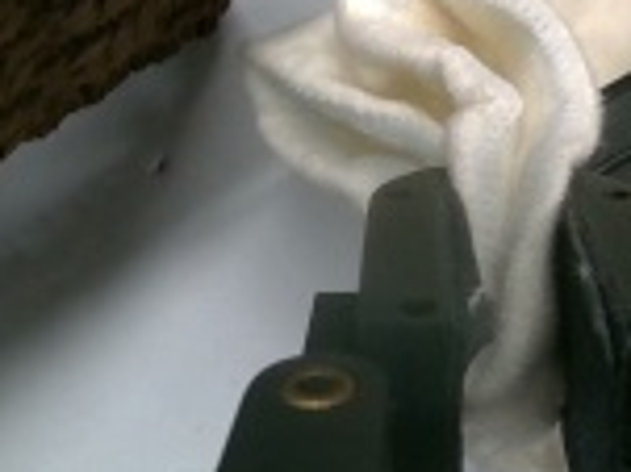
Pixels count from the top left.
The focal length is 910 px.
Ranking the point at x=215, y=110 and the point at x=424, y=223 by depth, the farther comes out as the point at x=215, y=110.
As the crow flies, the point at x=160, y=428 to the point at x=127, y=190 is 4.0 centimetres.
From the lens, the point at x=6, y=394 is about 14.5 centimetres away.
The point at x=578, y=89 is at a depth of 9.7 centimetres.
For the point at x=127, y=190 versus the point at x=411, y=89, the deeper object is the point at x=127, y=190.
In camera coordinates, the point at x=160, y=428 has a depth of 14.8 centimetres.
